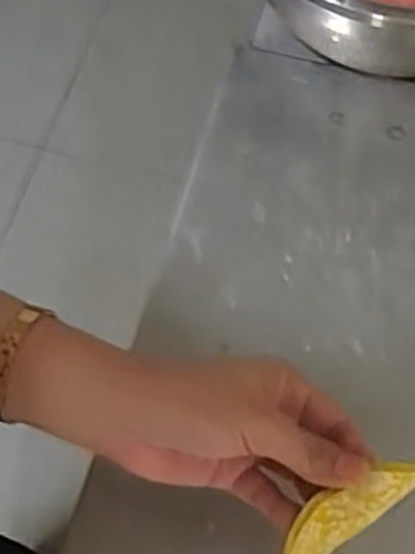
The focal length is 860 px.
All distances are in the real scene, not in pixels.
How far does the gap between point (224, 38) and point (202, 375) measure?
1493 mm

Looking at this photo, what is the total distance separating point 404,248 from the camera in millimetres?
607

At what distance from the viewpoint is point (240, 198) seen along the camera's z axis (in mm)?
616

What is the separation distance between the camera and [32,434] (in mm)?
1344

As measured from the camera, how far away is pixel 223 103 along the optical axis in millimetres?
639

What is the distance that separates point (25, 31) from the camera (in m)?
1.837

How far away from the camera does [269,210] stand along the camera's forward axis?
0.617 metres

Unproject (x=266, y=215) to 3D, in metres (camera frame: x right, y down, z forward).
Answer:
(0.043, -0.045, 0.616)

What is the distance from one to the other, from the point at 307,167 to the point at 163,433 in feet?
0.973

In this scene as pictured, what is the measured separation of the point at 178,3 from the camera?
1.869m

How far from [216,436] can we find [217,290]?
0.210m

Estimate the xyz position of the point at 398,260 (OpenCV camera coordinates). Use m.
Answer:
(0.136, -0.011, 0.604)

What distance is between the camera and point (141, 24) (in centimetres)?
186.1

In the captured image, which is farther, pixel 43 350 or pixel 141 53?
pixel 141 53

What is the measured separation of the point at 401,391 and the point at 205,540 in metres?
0.157

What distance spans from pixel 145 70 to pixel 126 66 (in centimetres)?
4.3

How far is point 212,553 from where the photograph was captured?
532 millimetres

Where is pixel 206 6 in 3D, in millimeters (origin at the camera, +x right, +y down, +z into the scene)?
(-2, -586, 1841)

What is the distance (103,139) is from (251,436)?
1.277 meters
